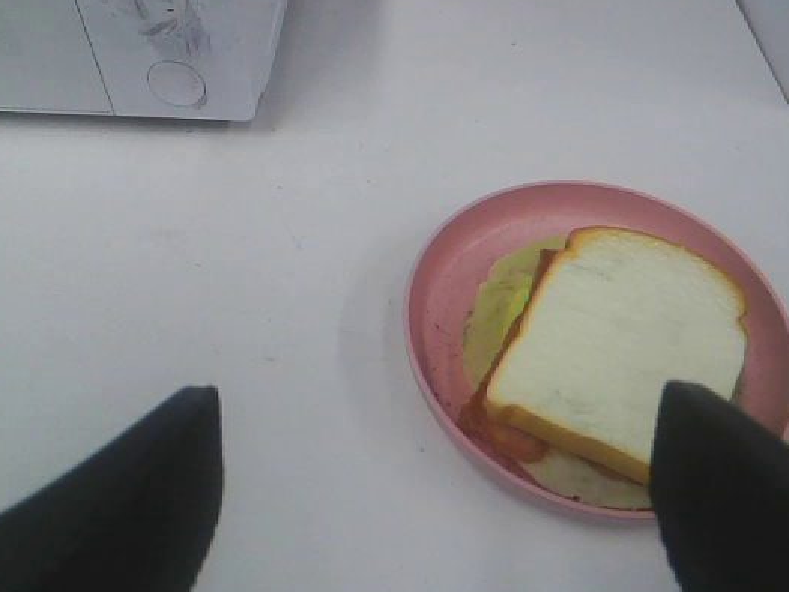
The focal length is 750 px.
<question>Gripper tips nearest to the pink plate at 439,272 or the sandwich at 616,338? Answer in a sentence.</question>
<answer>The fingertips lie closer to one of the pink plate at 439,272 and the sandwich at 616,338: the sandwich.</answer>
